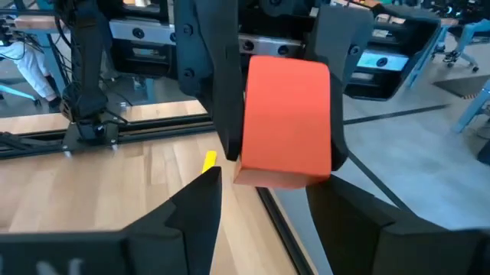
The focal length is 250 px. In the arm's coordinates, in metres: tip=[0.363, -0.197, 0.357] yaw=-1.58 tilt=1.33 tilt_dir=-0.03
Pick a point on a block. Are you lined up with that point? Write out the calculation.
Block: pixel (285, 121)
Spot straight below the gripper: (269, 179)
Offset right in the image ≈ 0.001 m
Offset up in the image ≈ -0.003 m
Image right, in the arm's axes = (cos(yaw), sin(yaw)) = (cos(-1.58), sin(-1.58)) = (-0.009, -1.000)
Image up, in the arm's axes = (-sin(yaw), cos(yaw)) = (1.000, -0.009)
Move = offset right * image right + offset up * image up = 0.001 * (-0.009, -1.000) + (-0.003) * (1.000, -0.009) = (-0.003, -0.001) m
Goal = tip + move = (0.363, -0.197) + (-0.003, -0.001) = (0.360, -0.198) m
Length of the move = sqrt((-0.003)^2 + (-0.001)^2) = 0.003 m
Lined up (within 0.02 m)? 0.003 < 0.02, so yes
